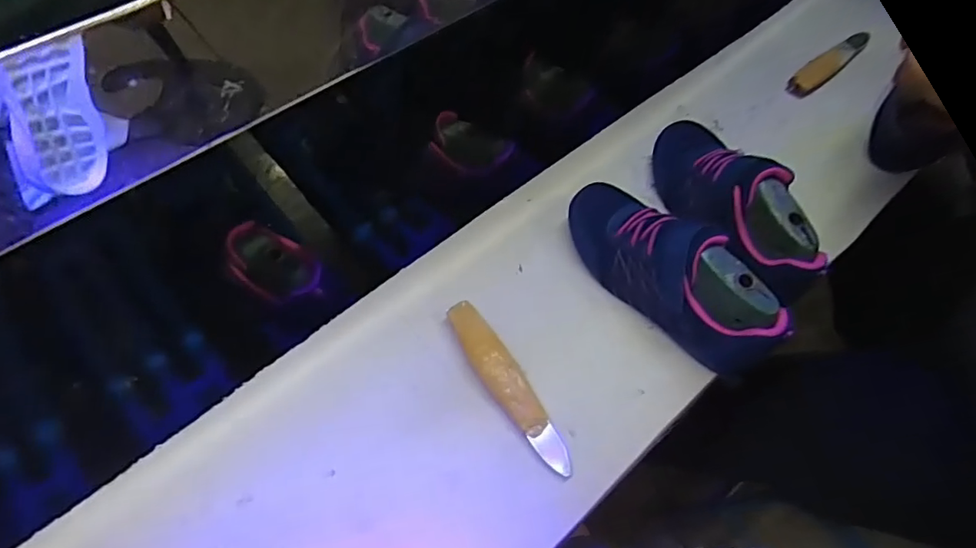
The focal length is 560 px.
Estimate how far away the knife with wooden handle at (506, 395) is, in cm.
46.4
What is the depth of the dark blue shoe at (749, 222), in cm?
54.1
